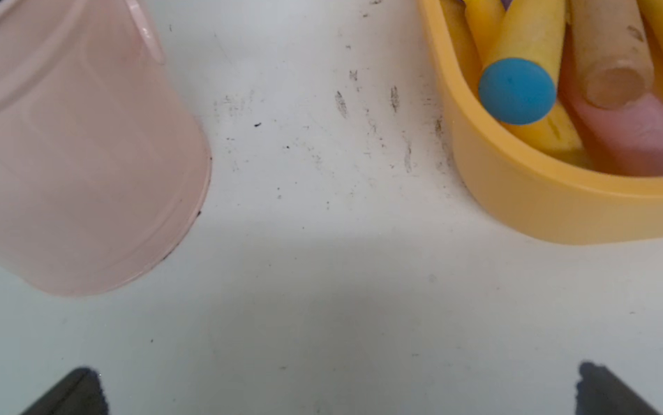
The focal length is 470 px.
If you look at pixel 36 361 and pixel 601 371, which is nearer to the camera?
pixel 601 371

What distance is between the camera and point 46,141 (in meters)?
0.131

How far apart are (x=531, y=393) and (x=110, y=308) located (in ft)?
0.510

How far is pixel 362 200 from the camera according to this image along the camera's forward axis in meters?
0.198

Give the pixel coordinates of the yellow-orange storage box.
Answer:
[628, 212]

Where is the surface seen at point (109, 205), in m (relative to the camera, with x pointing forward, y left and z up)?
(0.162, 0.074, 0.002)

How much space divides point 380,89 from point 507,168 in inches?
4.00

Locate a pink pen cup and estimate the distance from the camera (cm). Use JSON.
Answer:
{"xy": [12, 147], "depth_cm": 12.6}

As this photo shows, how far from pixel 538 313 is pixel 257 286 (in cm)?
10.4

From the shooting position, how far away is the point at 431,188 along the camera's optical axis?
0.642 ft

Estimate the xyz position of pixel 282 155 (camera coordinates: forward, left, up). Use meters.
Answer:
(0.212, 0.022, 0.023)

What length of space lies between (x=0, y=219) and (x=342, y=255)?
4.42 inches

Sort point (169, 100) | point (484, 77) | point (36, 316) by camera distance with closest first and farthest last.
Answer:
point (484, 77), point (169, 100), point (36, 316)

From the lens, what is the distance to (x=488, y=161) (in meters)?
0.139

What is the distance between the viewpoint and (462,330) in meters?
0.173

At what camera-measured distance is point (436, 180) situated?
19.7 cm

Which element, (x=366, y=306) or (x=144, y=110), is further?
(x=366, y=306)

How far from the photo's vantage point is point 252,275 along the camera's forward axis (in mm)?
191

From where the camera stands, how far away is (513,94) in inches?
5.90
